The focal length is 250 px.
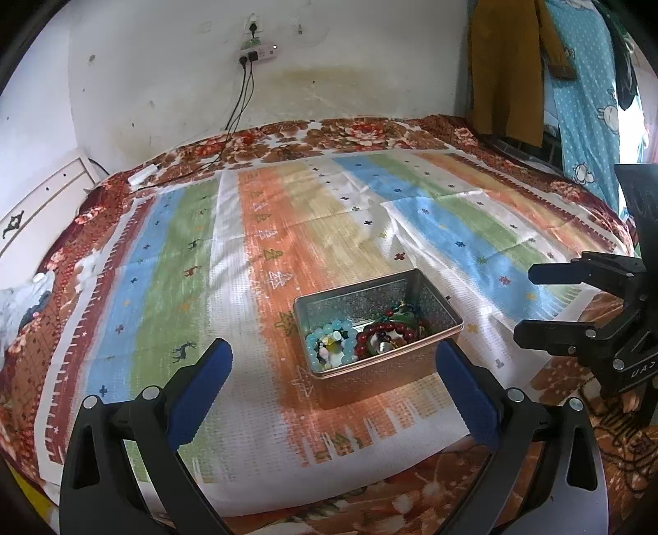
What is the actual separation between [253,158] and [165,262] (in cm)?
60.0

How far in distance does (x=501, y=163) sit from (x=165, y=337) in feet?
4.133

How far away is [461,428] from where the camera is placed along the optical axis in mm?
182

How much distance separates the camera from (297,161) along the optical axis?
0.795 meters

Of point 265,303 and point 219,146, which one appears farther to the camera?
point 219,146

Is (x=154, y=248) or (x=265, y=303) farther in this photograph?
(x=154, y=248)

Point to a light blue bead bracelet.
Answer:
[329,331]

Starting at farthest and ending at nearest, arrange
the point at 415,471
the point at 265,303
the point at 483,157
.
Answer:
the point at 483,157
the point at 265,303
the point at 415,471

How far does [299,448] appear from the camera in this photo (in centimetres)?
18.1

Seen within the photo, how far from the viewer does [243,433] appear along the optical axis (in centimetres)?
18.9

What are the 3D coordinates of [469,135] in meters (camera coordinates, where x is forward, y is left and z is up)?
(1.002, -0.686, 0.686)

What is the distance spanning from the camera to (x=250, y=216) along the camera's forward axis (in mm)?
512

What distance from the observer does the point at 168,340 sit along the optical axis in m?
0.266

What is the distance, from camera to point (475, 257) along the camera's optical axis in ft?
1.282

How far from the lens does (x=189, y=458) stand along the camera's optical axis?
6.30 inches

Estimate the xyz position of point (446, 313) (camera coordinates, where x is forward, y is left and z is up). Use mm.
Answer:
(222, -107, -40)

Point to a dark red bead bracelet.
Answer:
(382, 331)

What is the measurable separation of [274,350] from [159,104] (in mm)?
1185

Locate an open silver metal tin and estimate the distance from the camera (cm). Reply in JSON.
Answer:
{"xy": [427, 302], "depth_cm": 25.4}

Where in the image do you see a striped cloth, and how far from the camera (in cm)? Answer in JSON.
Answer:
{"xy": [288, 230], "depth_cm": 46.3}

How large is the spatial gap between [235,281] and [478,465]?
0.382m
